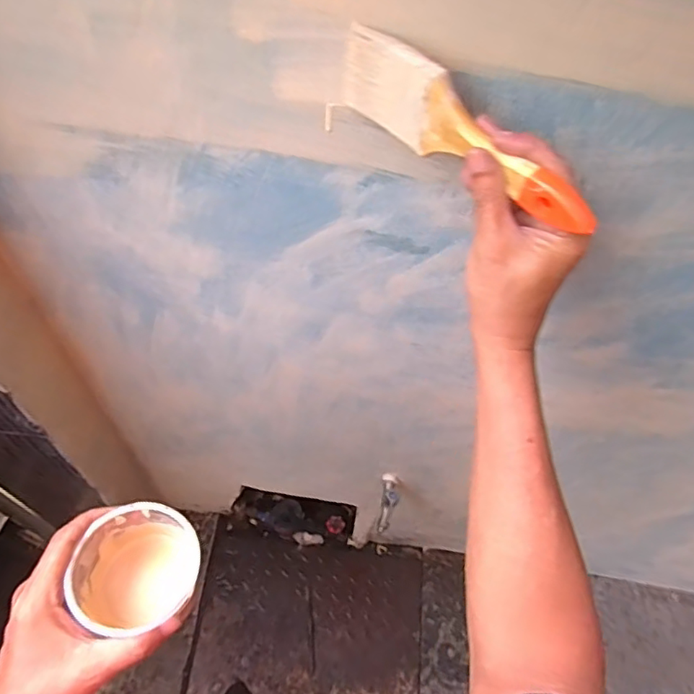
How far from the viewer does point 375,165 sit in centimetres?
47.5

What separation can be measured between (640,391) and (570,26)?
491mm

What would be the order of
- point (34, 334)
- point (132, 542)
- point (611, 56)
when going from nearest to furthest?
point (611, 56)
point (132, 542)
point (34, 334)

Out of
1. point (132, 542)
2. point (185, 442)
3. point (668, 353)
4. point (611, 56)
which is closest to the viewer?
point (611, 56)

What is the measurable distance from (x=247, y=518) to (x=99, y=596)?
1120 millimetres

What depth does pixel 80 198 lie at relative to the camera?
56.0cm

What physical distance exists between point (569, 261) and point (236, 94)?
28.2 cm

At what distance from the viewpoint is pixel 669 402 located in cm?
73.2

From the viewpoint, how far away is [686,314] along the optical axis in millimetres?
582

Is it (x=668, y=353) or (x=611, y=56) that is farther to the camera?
(x=668, y=353)

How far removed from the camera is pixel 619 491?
957mm

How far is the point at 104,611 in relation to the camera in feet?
1.40

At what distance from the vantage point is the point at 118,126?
1.569 ft

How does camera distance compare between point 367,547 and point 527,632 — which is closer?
point 527,632

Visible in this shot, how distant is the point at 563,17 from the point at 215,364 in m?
0.62

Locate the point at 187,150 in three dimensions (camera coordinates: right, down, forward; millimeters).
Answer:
(-140, -172, 490)

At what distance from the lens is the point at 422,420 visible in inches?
33.96

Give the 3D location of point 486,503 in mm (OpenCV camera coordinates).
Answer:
(97, 108, 388)

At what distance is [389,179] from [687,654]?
4.842 feet

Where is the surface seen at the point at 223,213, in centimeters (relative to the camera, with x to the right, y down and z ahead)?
(-12.1, -13.0, 54.7)

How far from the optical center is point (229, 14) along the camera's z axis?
0.39m

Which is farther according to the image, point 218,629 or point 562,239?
point 218,629

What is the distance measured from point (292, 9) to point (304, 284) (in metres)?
0.30
